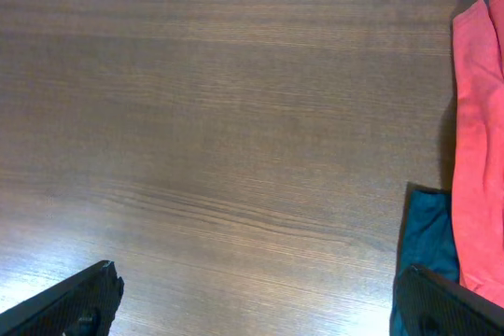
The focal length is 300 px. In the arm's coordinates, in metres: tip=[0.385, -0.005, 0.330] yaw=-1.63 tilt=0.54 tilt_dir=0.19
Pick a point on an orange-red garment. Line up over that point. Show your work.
Orange-red garment: at (495, 140)
Spot straight below the gripper: (294, 215)
Offset right in the picture ≈ 0.239 m
Offset up in the picture ≈ 0.094 m
Picture right, in the arm's axes = (cos(yaw), sin(yaw)) = (cos(-1.63), sin(-1.63)) = (-0.059, -0.998)
Picture up, in the arm's axes = (-sin(yaw), cos(yaw)) = (0.998, -0.059)
Move = offset right * picture right + offset up * picture up = 0.239 * (-0.059, -0.998) + 0.094 * (0.998, -0.059) = (0.080, -0.244) m
New position = tip + move = (0.385, -0.005) + (0.080, -0.244) = (0.465, -0.249) m
Distance to move = sqrt(0.080^2 + (-0.244)^2) = 0.257 m
Lined up already (within 0.02 m)? 0.257 >= 0.02, so no
